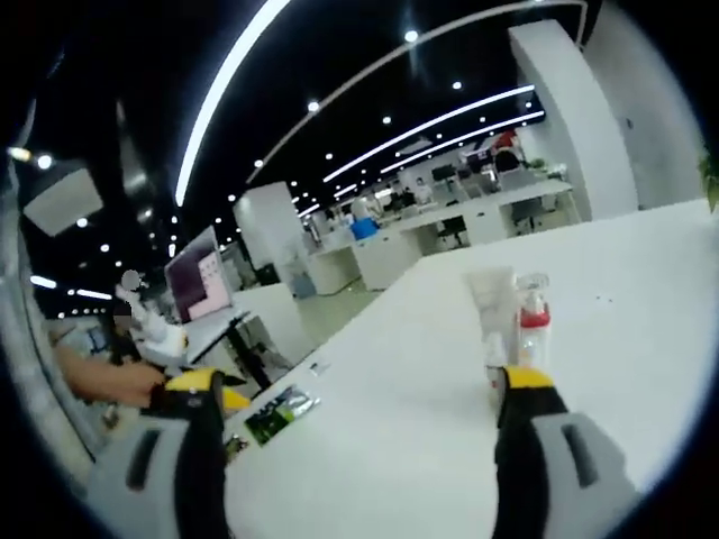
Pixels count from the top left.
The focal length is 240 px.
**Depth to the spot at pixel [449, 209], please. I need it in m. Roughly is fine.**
2.74

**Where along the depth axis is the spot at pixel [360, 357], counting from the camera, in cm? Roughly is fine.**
51

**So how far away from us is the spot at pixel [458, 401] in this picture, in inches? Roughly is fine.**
11

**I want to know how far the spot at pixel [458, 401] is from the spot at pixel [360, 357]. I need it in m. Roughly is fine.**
0.27

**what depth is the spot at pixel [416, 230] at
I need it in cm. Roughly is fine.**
288

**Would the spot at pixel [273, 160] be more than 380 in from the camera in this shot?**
No

